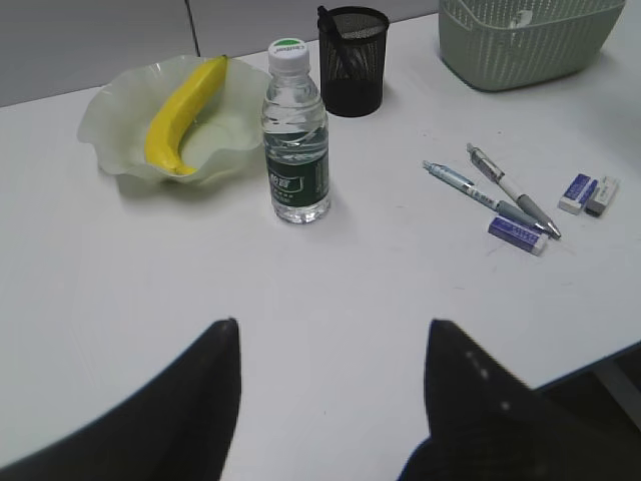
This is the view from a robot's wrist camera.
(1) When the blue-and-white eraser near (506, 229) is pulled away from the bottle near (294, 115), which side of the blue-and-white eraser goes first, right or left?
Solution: Right.
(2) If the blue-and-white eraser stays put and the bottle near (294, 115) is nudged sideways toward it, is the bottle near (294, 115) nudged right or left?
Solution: Right.
